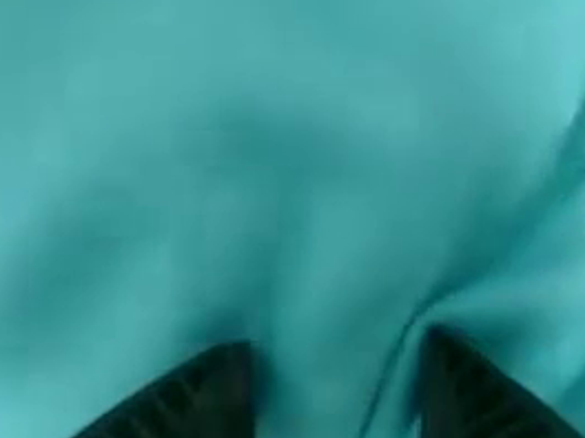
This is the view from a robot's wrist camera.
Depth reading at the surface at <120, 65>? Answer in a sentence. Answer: From the lens, the surface at <120, 65> is about 4.7 in away.
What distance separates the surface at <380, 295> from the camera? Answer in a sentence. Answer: The z-distance from the camera to the surface at <380, 295> is 4.8 in.
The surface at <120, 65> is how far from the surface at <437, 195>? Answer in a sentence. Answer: The surface at <120, 65> lies at a distance from the surface at <437, 195> of about 1.6 in.
